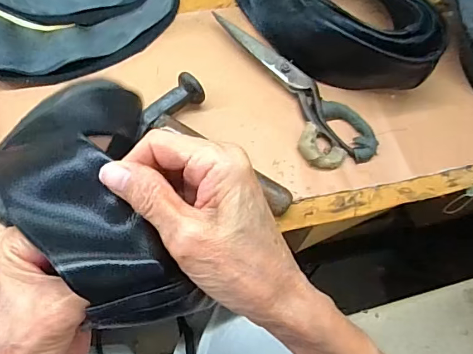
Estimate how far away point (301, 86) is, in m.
0.419
